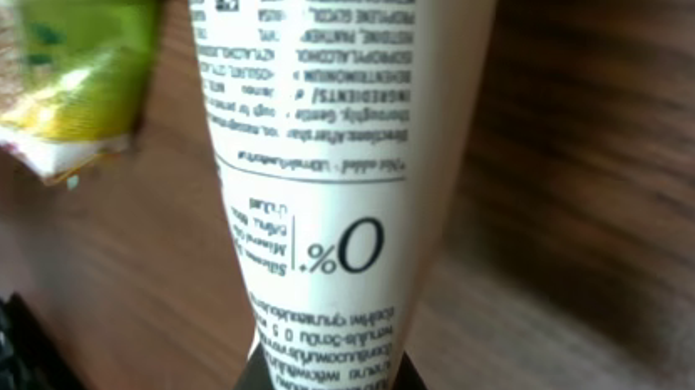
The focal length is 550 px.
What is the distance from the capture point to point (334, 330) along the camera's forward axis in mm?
64

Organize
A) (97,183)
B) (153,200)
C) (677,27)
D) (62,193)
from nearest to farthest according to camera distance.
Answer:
(677,27)
(153,200)
(97,183)
(62,193)

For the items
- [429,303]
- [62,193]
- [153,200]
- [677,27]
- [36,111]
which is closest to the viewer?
[677,27]

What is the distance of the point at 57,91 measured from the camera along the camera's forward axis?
208 mm

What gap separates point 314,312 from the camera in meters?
0.063

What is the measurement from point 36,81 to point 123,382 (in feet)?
0.844

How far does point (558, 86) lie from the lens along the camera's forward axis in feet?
0.362

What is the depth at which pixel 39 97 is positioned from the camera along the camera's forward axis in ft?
0.684

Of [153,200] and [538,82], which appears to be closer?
[538,82]

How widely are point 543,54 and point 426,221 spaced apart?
0.065 meters

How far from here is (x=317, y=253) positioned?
2.36 inches

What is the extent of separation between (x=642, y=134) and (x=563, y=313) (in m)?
0.046

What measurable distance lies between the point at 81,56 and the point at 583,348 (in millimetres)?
194

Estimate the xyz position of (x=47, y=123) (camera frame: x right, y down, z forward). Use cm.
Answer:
(-12.2, -2.9, 21.5)

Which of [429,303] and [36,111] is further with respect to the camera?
[36,111]

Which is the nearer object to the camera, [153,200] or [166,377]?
[153,200]

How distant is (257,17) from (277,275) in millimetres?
28

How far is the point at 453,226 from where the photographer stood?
5.53 inches

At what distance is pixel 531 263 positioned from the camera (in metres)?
0.128

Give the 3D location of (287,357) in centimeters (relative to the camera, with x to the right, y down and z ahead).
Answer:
(-0.7, 1.9, 6.7)

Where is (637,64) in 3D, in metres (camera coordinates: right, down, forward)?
(0.053, -0.024, 0.099)

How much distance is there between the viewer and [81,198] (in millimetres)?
332

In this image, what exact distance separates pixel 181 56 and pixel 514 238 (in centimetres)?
14.2
